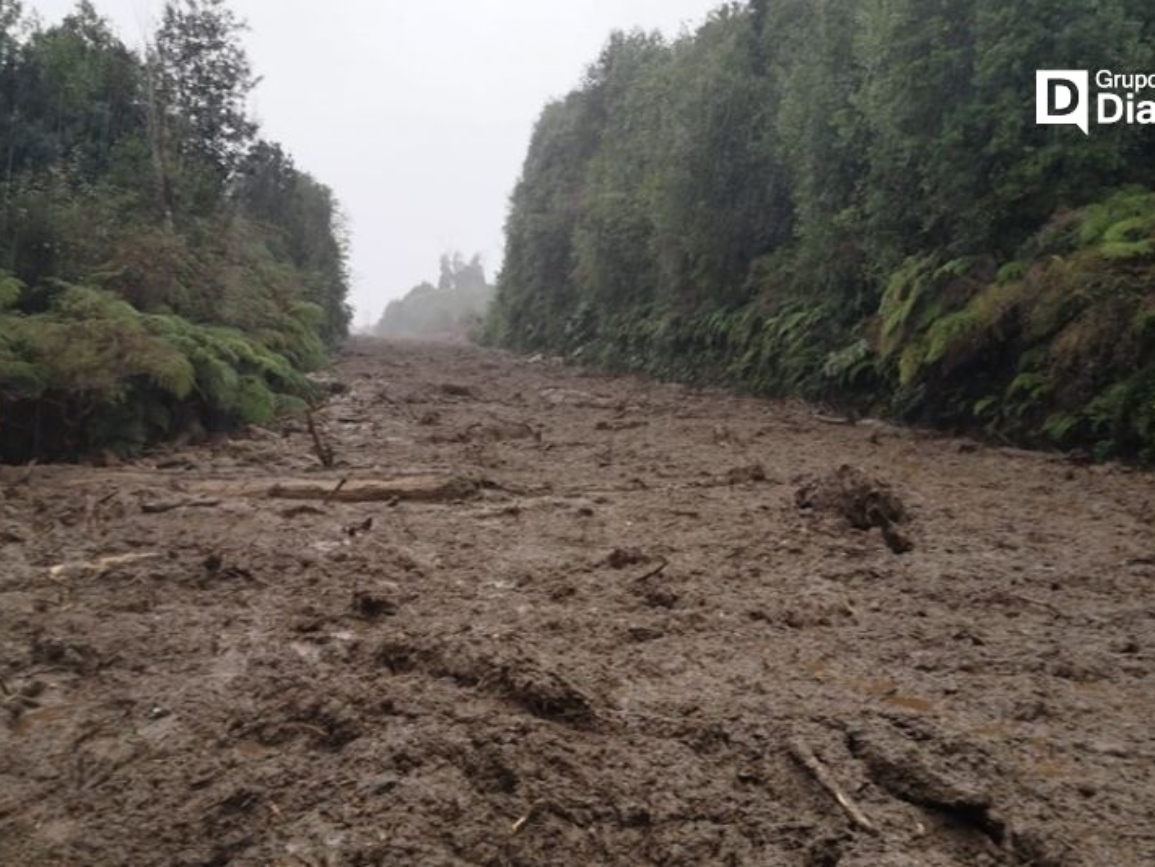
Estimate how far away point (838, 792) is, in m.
2.674
